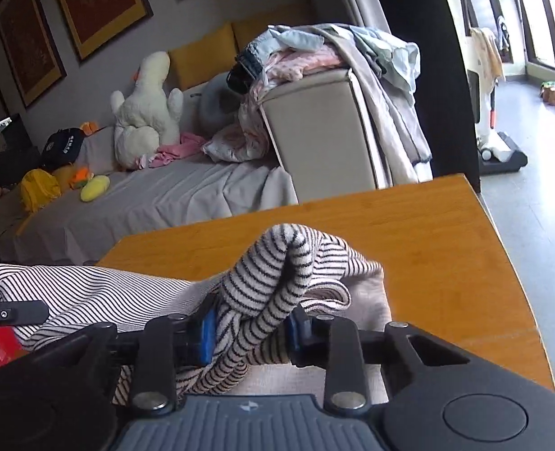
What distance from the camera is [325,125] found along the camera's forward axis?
762mm

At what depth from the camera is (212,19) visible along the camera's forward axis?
1443 millimetres

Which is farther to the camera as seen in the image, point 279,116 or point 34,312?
point 279,116

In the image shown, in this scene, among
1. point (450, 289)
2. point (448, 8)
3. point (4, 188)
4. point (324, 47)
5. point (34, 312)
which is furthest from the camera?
point (4, 188)

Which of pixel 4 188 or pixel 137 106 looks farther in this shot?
pixel 4 188

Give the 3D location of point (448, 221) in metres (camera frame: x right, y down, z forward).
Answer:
(0.181, -0.003, 0.326)

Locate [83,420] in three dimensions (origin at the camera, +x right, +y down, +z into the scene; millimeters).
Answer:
(-34, 35, 45)

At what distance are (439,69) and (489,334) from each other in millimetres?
1127

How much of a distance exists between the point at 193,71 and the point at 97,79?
82.0 centimetres

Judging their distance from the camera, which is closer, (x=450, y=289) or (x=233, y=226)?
(x=450, y=289)

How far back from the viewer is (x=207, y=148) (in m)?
1.071

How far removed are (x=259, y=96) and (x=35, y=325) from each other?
807 millimetres

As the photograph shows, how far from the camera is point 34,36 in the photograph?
5.643 feet

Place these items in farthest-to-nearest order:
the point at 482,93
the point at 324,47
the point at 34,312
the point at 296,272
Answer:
the point at 482,93 → the point at 324,47 → the point at 34,312 → the point at 296,272

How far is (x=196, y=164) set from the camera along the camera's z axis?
1.174 metres

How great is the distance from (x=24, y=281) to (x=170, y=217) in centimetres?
91.5

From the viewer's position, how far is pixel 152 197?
1.086 meters

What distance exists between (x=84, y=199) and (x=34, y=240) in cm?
43.8

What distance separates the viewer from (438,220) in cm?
33.5

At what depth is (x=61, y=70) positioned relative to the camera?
1.832 metres

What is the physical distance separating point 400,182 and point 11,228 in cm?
223.7

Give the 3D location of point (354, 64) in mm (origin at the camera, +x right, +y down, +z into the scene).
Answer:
(194, -390, 743)

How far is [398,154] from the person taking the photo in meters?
0.875
